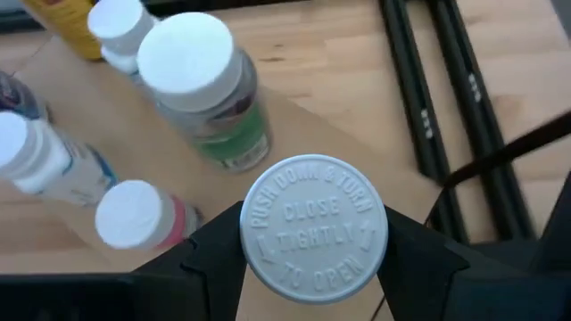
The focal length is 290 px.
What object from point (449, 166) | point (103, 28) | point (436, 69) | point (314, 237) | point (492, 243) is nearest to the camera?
point (314, 237)

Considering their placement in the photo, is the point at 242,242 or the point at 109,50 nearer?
the point at 242,242

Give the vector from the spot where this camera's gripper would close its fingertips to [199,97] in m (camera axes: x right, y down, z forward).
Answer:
(-0.051, -0.050, 0.033)

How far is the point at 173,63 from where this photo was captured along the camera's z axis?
0.463 feet

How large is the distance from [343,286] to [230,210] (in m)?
0.04

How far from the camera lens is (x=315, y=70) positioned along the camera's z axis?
0.32m

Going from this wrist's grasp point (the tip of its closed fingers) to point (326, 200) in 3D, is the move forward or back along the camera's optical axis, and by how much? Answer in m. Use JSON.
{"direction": "back", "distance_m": 0.022}

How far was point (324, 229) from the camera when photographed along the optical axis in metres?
0.09

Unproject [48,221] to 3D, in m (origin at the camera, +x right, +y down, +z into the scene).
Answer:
(-0.237, 0.060, 0.292)

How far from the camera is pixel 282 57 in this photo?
0.33m

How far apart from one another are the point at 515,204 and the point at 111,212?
11.98 inches

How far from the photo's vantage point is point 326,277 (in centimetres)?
8.1

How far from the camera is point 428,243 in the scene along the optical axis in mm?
71

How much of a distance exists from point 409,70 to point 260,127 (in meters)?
0.19

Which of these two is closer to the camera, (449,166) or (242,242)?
(242,242)

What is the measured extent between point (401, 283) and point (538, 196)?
0.27m

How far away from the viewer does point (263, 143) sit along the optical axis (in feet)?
0.73

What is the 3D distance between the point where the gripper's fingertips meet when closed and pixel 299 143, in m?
0.14

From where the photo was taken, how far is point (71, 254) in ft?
0.92

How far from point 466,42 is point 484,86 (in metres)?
0.05

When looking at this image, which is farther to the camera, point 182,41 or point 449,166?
point 449,166

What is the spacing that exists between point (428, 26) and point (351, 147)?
0.649 feet

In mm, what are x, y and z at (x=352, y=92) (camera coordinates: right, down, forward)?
(75, -75, 311)

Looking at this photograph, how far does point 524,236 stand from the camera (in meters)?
0.23

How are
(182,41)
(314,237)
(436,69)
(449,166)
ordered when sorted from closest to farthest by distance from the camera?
(314,237) < (182,41) < (449,166) < (436,69)

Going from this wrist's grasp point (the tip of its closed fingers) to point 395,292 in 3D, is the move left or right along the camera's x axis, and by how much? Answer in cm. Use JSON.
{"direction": "right", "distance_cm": 2.2}

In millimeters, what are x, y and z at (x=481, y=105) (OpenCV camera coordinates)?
(190, -54, 276)
